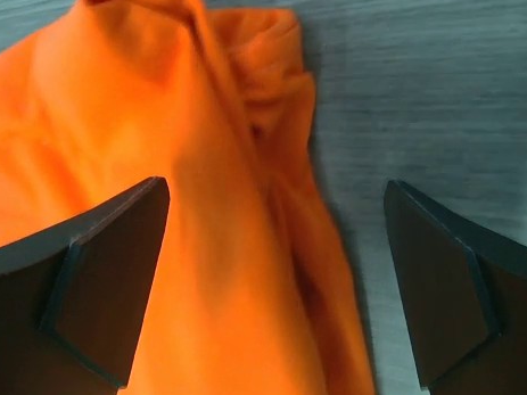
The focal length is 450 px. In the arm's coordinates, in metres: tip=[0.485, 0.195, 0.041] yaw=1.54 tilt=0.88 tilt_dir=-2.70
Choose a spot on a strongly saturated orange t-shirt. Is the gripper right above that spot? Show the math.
Strongly saturated orange t-shirt: at (145, 84)
Going straight down, the gripper lands at: (273, 189)
Error right in the picture ≈ -0.034 m
Error up in the picture ≈ 0.035 m
Picture right, in the arm's axes = (cos(yaw), sin(yaw)) = (cos(1.54), sin(1.54)) = (0.031, 1.000)
Picture up, in the arm's axes = (-sin(yaw), cos(yaw)) = (-1.000, 0.031)
Move = error right × picture right + error up × picture up = -0.034 × (0.031, 1.000) + 0.035 × (-1.000, 0.031) = (-0.036, -0.033) m
Target = tip + move = (0.485, 0.195) + (-0.036, -0.033) = (0.449, 0.162) m
Length of the move = √((-0.036)² + (-0.033)²) = 0.049 m
Lined up (within 0.02 m)? 0.049 ≥ 0.02, so no
